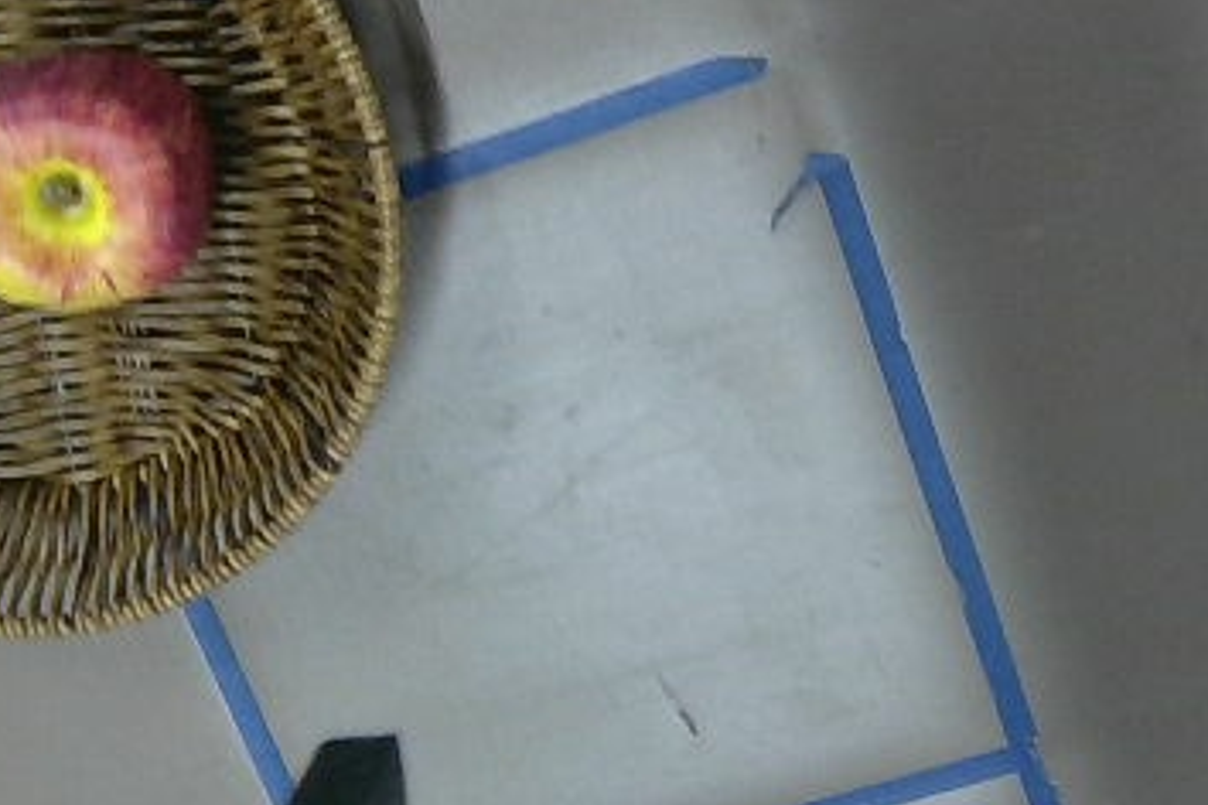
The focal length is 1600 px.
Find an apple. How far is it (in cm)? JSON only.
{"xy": [76, 158], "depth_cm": 40.6}
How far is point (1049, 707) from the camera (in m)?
0.511
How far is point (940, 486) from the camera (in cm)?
49.3
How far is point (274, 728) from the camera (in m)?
0.524
